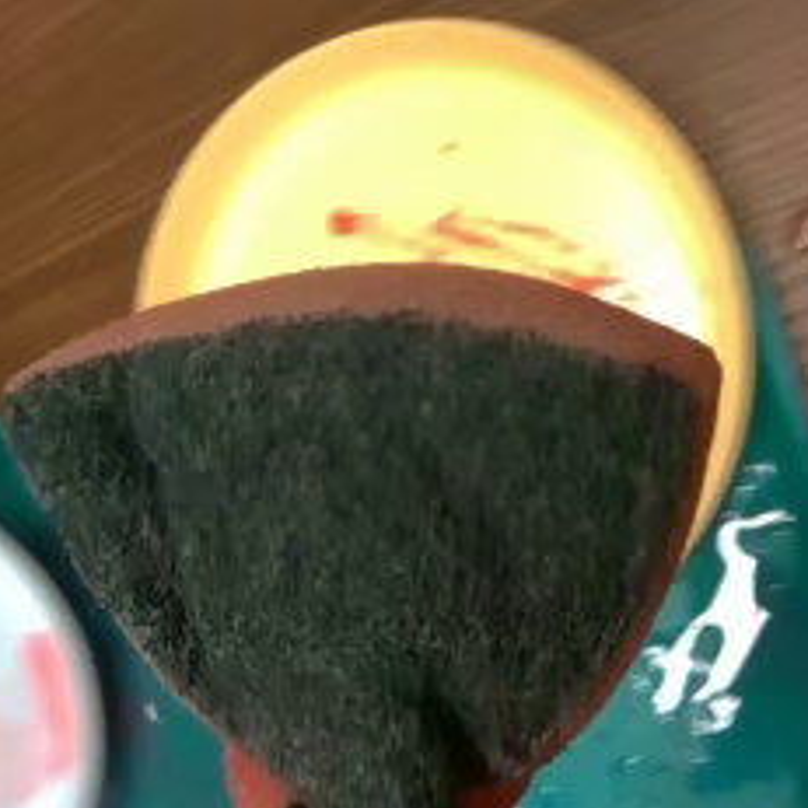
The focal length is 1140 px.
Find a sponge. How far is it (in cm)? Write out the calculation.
Pixel: (362, 459)
Edges: (180, 689), (660, 327)
Size in pixels = sqrt((660 - 180)^2 + (689 - 327)^2) = 601 px
Real size: about 4.8 cm
Distance from the camera = focal length * real size / size in pixels = 1140 * 4.8 / 601 = 9.1 cm
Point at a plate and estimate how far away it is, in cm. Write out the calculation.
Pixel: (438, 141)
Edges: (217, 122), (751, 331)
Size in pixels = sqrt((751 - 217)^2 + (331 - 122)^2) = 573 px
Real size: about 17.1 cm
Distance from the camera = focal length * real size / size in pixels = 1140 * 17.1 / 573 = 34.0 cm
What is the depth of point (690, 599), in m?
0.322
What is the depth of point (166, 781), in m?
0.401
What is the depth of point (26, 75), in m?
0.436
